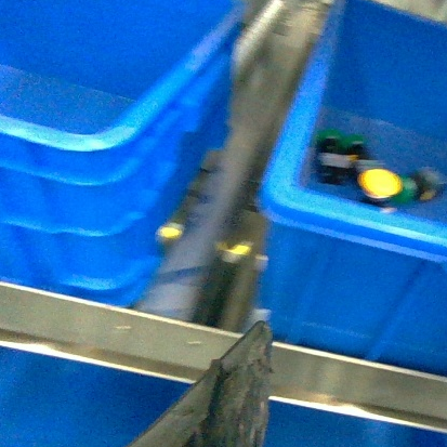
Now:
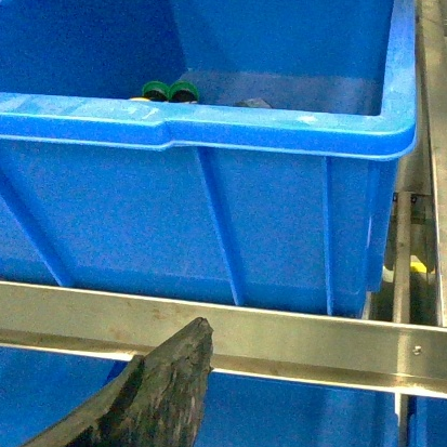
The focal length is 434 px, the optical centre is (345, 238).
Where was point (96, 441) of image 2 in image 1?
on the gripper
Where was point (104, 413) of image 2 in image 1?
on the gripper
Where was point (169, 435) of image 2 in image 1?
on the gripper
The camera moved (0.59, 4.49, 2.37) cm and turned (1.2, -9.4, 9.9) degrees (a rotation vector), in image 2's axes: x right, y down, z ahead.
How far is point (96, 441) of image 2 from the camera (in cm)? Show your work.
In image 1: it moves with the camera, so can't triangulate
Depth ~ 6.4 cm
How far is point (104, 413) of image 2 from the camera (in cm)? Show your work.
In image 1: it moves with the camera, so can't triangulate
Depth ~ 6.8 cm
